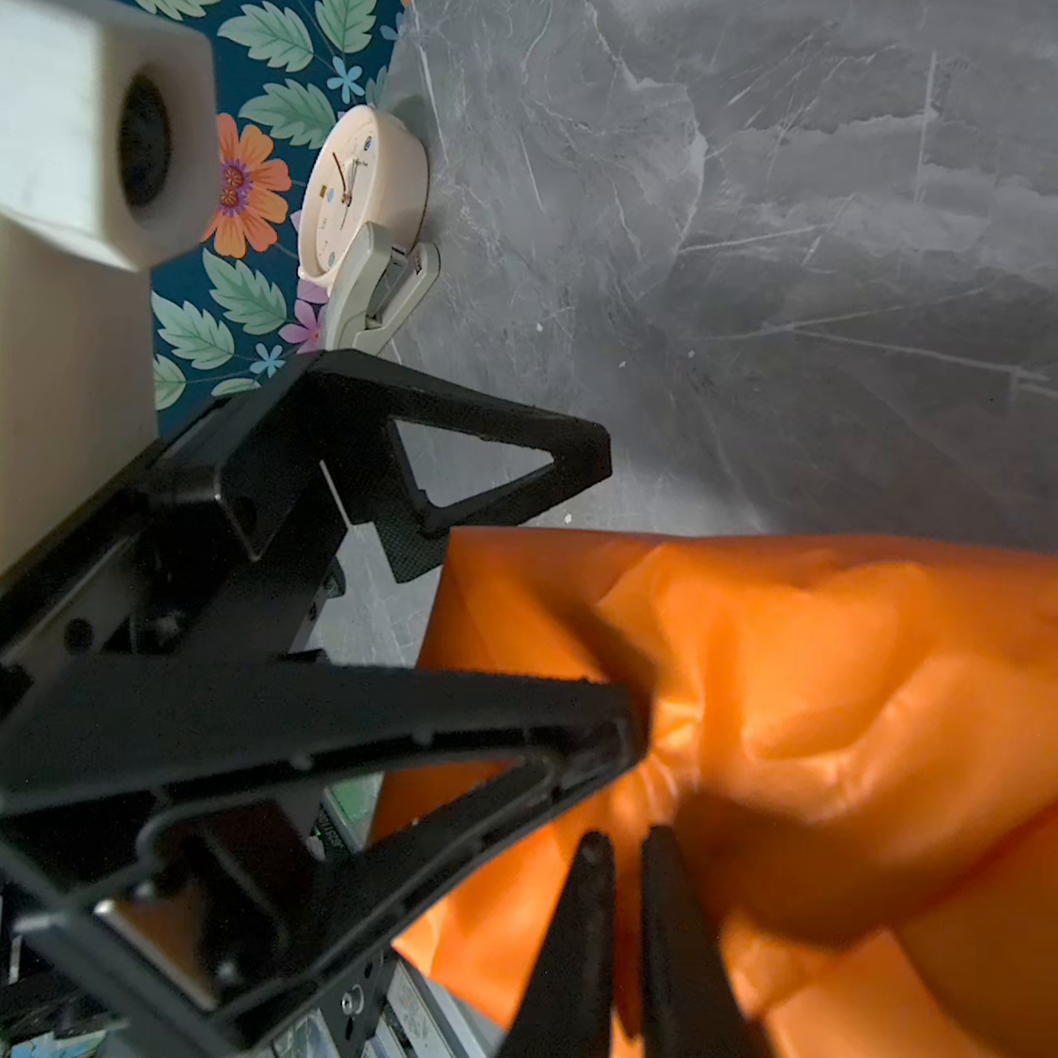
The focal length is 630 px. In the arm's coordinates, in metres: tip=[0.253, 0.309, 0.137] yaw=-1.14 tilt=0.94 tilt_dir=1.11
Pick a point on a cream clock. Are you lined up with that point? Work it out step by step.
Cream clock: pixel (371, 176)
Going straight down, the gripper lands at: (658, 848)
Error right in the image ≈ -0.289 m
Error up in the image ≈ 0.314 m
Image right, in the arm's axes = (cos(yaw), sin(yaw)) = (cos(-1.14), sin(-1.14)) = (0.418, -0.909)
Image up, in the arm's axes = (-sin(yaw), cos(yaw)) = (0.909, 0.418)
Move = error right × image right + error up × image up = -0.289 × (0.418, -0.909) + 0.314 × (0.909, 0.418) = (0.165, 0.394) m
Goal = tip + move = (0.253, 0.309) + (0.165, 0.394) = (0.418, 0.703) m
Length of the move = √(0.165² + 0.394²) = 0.427 m
Lined up (within 0.02 m)? 0.427 ≥ 0.02, so no
